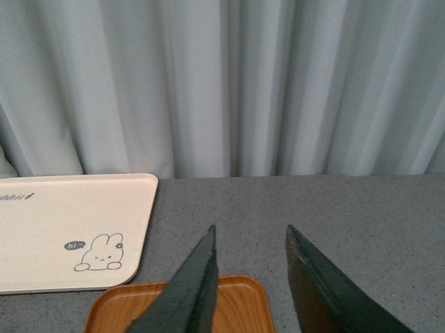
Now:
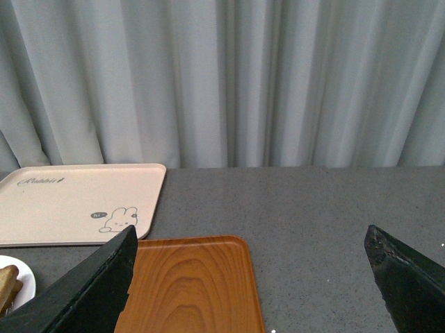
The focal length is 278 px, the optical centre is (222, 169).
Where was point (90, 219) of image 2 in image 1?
[64, 252]
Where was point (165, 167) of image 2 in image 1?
[156, 178]
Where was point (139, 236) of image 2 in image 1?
[125, 279]
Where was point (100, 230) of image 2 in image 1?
[75, 268]
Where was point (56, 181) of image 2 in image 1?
[24, 197]
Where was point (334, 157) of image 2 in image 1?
[355, 164]
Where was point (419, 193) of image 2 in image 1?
out of view
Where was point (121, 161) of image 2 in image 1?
[103, 170]
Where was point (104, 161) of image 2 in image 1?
[83, 171]
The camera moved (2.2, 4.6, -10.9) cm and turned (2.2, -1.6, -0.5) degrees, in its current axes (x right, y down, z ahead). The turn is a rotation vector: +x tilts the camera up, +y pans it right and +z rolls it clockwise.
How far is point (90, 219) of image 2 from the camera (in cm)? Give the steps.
In image 1: (64, 252)
Lens distortion: small
Without the rotation = (64, 252) rotated by (-2.2, 1.6, 0.5) degrees = (72, 261)
Disparity in y = 261 - 219 = 42 px
Pixels from centre = 261 - 169 = 92 px
Depth = (focal length · move down - pixels from centre · move ahead) / disparity = (278 · 4.6 - 92 · (-10.9)) / 42 = (1278.8 - (-1002.8)) / 42 = 2281.6 / 42 = 54.3 cm
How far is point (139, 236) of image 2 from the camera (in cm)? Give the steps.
In image 1: (125, 279)
Lens distortion: small
Without the rotation = (125, 279) rotated by (-2.2, 1.6, 0.5) degrees = (131, 290)
Disparity in y = 290 - 236 = 54 px
Pixels from centre = 290 - 169 = 121 px
Depth = (focal length · move down - pixels from centre · move ahead) / disparity = (278 · 4.6 - 121 · (-10.9)) / 54 = (1278.8 - (-1318.9)) / 54 = 2597.7 / 54 = 48.1 cm
